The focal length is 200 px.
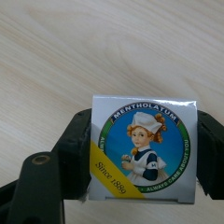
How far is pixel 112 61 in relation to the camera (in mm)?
186

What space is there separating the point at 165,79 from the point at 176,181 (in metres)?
0.121

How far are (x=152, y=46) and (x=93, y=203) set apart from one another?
15.2cm

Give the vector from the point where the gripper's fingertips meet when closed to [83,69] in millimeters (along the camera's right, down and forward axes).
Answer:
(-40, -45, 74)

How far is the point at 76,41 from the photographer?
0.188m

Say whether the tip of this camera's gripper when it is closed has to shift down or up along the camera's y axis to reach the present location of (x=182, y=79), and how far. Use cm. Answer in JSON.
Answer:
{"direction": "up", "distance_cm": 3.6}

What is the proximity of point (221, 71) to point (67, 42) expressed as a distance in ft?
0.479

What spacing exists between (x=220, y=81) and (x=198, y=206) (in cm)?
11.7

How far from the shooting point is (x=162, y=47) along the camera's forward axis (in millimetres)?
187

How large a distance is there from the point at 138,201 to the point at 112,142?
0.026 metres

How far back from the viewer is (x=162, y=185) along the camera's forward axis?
0.082m

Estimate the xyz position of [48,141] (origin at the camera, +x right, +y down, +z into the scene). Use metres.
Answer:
(-0.056, 0.026, 0.181)

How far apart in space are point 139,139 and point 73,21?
14.9cm

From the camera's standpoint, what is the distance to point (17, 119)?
0.599 feet

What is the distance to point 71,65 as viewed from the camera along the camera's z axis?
0.186 m

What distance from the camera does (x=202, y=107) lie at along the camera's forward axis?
18.3 cm

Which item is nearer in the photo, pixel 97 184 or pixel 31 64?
pixel 97 184

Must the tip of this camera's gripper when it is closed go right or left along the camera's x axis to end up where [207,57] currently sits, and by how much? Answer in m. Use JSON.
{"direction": "right", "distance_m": 0.075}

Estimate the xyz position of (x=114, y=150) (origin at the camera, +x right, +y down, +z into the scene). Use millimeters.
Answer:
(1, 16, 85)

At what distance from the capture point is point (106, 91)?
7.26 inches

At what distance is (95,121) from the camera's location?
0.286ft

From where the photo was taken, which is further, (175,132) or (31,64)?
(31,64)

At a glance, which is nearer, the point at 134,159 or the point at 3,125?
the point at 134,159

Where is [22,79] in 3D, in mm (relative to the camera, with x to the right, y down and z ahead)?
(-79, -29, 185)

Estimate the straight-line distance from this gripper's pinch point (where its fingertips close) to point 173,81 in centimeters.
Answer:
9.1
